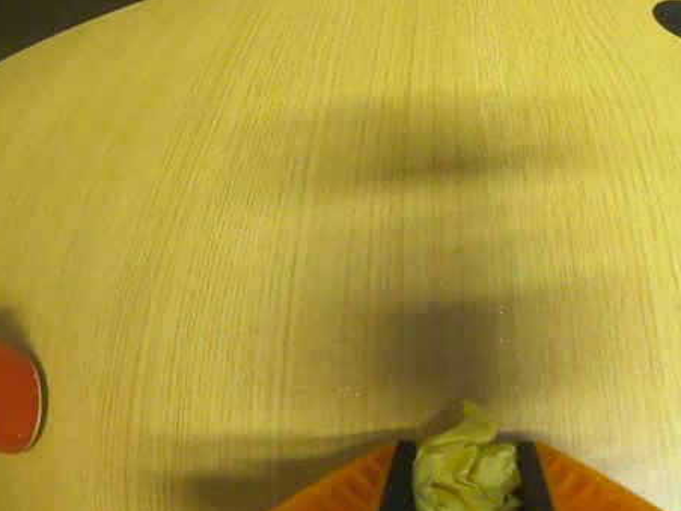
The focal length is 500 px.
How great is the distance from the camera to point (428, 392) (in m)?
0.159

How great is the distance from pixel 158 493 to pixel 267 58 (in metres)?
0.281

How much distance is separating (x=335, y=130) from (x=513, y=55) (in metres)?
0.111

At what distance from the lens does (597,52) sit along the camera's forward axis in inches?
8.62

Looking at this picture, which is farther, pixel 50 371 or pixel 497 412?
pixel 50 371

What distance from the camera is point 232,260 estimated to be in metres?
0.212

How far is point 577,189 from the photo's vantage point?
182 millimetres

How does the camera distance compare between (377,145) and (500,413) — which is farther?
(377,145)

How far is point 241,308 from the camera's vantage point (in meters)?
0.198

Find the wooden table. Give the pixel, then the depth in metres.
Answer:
(455,196), 0.196 metres

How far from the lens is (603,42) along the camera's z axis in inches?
8.71

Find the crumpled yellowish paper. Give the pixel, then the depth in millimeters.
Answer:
(466,483), 123 millimeters

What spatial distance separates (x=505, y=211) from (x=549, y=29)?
6.04 inches

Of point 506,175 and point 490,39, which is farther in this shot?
point 490,39

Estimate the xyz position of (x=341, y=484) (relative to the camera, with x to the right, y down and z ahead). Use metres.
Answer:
(-0.003, 0.071, 0.118)

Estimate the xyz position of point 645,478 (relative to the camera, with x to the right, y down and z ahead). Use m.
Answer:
(0.100, 0.089, 0.122)

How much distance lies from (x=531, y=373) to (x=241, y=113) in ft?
0.714

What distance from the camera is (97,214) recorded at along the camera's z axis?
0.851ft

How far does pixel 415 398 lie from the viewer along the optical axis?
16.0 centimetres
